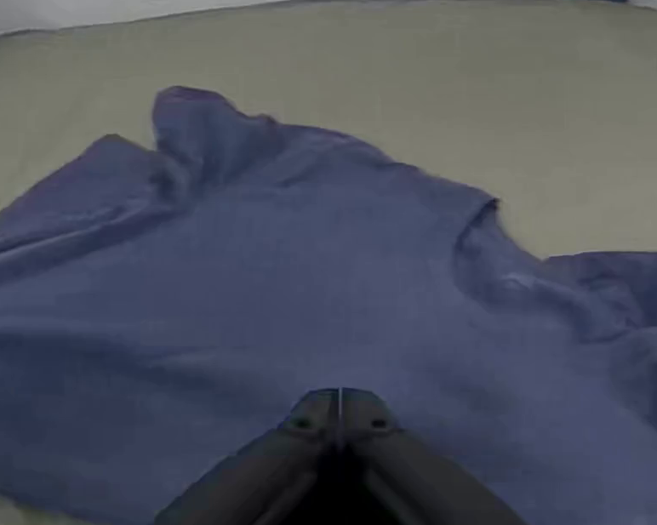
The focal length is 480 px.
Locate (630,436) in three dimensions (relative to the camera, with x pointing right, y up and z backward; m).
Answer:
(0.158, -0.100, -0.218)

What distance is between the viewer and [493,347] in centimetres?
27.5

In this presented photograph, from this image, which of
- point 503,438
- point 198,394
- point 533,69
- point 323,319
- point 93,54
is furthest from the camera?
point 93,54

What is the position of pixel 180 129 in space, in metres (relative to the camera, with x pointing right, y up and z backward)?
(-0.146, 0.127, -0.447)

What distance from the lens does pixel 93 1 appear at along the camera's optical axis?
111.8 cm

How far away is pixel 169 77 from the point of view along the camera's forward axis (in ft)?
2.201

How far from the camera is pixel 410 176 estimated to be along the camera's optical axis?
0.401 m

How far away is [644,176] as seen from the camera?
0.382 metres

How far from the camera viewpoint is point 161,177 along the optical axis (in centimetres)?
41.4

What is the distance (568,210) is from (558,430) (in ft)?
0.664

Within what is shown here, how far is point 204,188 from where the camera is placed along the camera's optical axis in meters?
0.406

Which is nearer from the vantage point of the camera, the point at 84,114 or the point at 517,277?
the point at 517,277

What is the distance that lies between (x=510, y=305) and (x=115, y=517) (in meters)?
0.259

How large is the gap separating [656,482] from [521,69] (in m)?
0.544

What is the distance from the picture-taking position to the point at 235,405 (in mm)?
266

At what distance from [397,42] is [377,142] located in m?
0.336

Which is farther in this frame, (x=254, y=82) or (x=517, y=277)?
(x=254, y=82)

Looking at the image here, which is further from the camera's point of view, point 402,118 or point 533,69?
point 533,69

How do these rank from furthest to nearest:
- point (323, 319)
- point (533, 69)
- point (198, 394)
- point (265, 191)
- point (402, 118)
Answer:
point (533, 69) → point (402, 118) → point (265, 191) → point (323, 319) → point (198, 394)

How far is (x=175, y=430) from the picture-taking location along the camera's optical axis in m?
0.255

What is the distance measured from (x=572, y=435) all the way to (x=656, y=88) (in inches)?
20.14

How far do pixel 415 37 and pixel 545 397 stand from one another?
25.19 inches

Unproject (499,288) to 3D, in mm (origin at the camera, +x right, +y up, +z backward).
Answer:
(110, -19, -302)
